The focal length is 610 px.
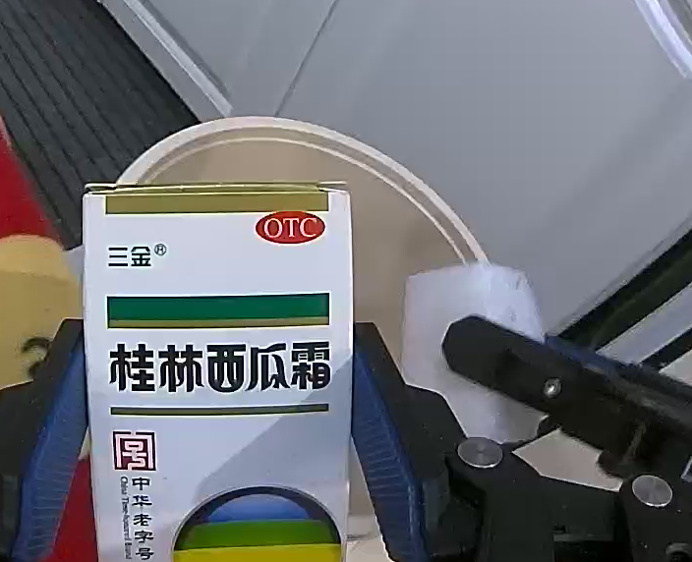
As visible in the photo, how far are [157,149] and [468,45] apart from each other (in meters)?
0.370

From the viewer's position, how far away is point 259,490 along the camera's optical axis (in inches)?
4.33

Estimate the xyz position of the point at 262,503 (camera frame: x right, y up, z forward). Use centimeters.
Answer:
(-1.4, -4.3, 11.0)

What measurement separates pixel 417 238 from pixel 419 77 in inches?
10.43

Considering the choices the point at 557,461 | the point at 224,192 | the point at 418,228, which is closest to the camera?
the point at 224,192

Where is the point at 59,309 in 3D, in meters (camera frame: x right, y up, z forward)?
(-0.097, -0.012, 0.191)

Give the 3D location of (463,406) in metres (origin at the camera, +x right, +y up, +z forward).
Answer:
(0.036, -0.038, 0.177)

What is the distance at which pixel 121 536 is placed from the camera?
105mm

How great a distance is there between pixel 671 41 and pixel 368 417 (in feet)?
1.600

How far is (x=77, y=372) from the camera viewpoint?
9.9 cm

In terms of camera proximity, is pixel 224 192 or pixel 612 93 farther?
pixel 612 93

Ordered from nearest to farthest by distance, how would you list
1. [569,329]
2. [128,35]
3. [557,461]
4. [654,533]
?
[654,533] → [557,461] → [569,329] → [128,35]

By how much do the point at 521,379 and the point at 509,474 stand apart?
0.088m

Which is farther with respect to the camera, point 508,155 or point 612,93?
point 508,155

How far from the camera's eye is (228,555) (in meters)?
0.109

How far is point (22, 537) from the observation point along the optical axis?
0.064 m

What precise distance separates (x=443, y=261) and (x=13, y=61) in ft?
2.703

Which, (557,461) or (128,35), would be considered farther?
(128,35)

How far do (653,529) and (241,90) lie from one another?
822 millimetres

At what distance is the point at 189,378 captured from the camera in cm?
10.5

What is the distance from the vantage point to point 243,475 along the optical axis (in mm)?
109

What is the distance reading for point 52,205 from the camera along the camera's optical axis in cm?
76.6

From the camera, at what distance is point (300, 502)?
0.112 m
